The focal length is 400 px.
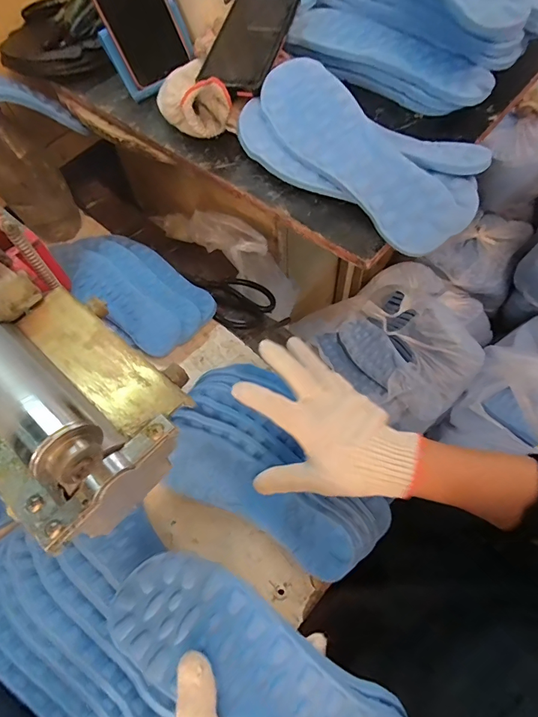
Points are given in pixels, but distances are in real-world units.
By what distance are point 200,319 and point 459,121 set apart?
0.368m

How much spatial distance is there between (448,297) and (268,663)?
0.952 meters

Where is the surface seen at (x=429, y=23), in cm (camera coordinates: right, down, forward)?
(16.5, -34.3, 41.1)

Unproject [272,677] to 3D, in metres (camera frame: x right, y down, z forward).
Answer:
(0.002, 0.204, 0.256)

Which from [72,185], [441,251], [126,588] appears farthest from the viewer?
[441,251]

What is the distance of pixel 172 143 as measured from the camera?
0.441 meters

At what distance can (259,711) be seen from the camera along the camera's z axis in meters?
0.252

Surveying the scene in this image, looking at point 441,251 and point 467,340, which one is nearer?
point 467,340

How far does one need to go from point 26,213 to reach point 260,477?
503mm

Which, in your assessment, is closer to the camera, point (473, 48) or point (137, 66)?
point (473, 48)

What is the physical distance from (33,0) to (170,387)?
0.548m

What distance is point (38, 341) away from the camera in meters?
0.301

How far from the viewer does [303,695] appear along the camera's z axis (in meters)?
0.253

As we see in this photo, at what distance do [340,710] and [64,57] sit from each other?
26.69 inches

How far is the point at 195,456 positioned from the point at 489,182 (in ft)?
3.533

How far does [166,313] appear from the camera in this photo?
520mm

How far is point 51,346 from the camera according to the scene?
0.298 metres

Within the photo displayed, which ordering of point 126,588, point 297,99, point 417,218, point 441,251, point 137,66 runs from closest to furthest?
point 126,588
point 417,218
point 297,99
point 137,66
point 441,251

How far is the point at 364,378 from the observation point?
0.750 metres

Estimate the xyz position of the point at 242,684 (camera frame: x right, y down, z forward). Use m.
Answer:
(-0.017, 0.208, 0.257)

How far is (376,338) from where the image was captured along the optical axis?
76.9 centimetres

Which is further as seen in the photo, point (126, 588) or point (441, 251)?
point (441, 251)

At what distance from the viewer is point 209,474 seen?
40.2cm
